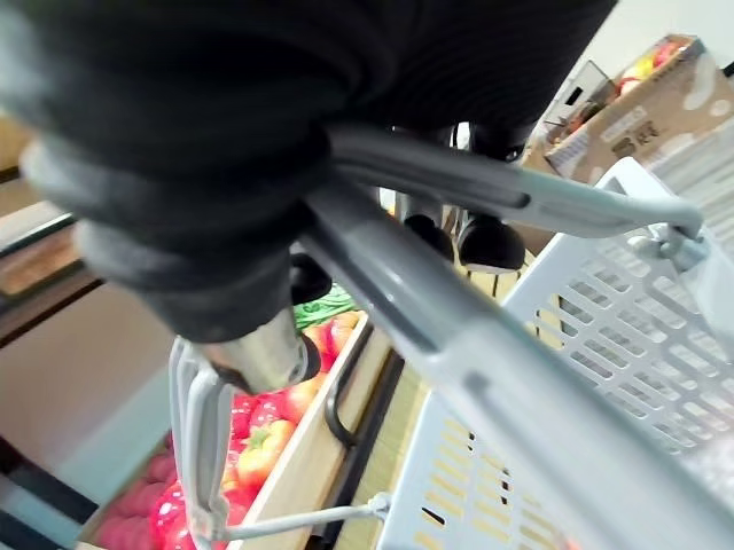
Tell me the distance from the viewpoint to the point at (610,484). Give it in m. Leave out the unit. 0.047
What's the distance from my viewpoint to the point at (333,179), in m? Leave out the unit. 0.065
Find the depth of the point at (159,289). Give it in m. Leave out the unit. 0.057
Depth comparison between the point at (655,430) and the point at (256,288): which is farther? point at (655,430)
